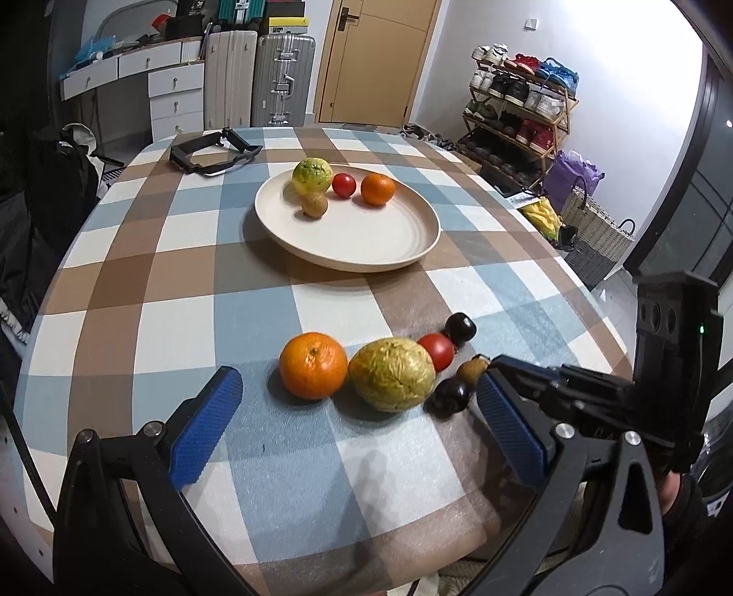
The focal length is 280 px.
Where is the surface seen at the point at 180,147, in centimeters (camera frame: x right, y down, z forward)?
(-29.3, -23.0, 35.2)

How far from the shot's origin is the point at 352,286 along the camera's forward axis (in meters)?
0.244

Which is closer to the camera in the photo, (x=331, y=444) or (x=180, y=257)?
(x=331, y=444)

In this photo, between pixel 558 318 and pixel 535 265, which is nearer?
pixel 558 318

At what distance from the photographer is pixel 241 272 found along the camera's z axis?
230 millimetres

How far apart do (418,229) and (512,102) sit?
1579mm

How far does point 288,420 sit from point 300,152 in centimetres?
42.2

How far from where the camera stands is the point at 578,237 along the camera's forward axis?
0.869 m

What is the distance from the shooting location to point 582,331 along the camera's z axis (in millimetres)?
269

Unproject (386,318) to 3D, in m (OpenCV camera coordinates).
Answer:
(0.022, 0.024, 0.227)

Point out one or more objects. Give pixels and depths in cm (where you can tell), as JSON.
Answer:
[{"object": "cream plate", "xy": [367, 248], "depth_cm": 28.0}, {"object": "shoe rack", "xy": [518, 119], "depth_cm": 131.8}, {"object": "wrinkled yellow fruit", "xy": [392, 374], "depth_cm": 14.5}, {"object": "small brown-yellow fruit", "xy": [472, 370], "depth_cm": 18.0}, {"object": "tomato", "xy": [438, 351]}]

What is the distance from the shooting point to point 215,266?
0.228 m

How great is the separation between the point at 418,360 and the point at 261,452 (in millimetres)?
107

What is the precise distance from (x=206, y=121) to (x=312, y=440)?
185.2 cm

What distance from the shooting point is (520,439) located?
69 millimetres

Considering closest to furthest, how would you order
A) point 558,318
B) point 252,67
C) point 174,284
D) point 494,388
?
point 494,388
point 174,284
point 558,318
point 252,67

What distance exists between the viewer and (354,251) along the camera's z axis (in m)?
0.272

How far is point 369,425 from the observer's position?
163 millimetres
